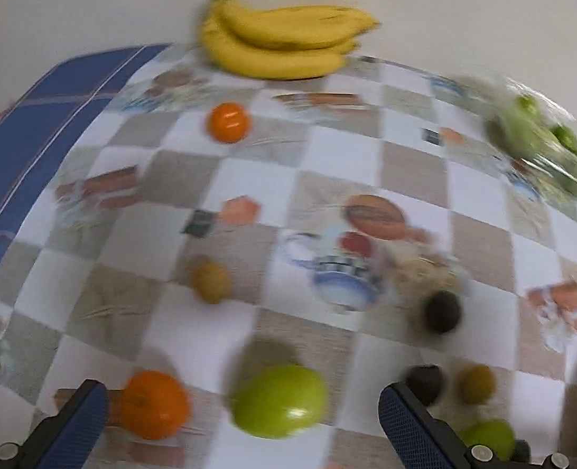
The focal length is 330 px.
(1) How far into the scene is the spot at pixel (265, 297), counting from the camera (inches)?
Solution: Around 8.2 inches.
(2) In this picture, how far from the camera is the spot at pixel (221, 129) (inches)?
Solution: Maybe 10.4 inches.
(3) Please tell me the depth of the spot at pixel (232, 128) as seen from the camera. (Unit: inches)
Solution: Somewhere near 10.5 inches.
